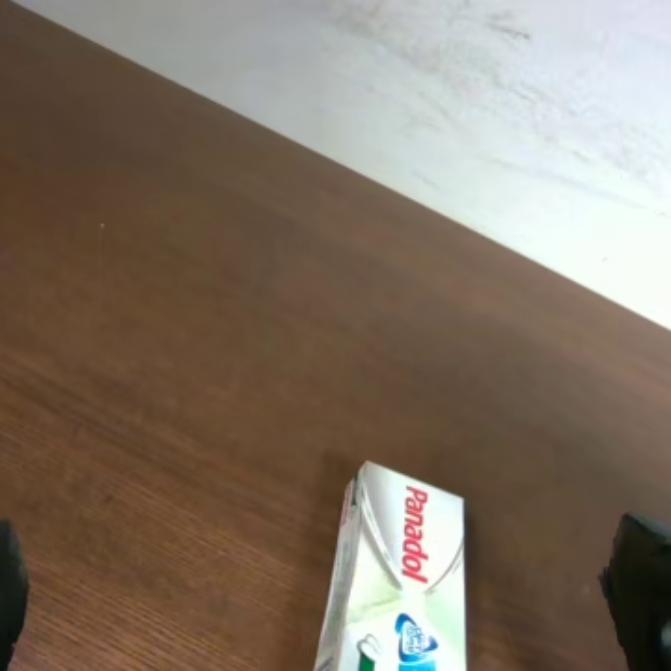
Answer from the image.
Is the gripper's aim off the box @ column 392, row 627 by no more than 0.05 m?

No.

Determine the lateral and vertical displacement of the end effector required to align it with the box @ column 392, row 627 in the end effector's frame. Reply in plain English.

Go 0.026 m to the right and 0.122 m down.

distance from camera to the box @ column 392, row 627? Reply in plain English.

The box @ column 392, row 627 sits 0.223 m from the camera.

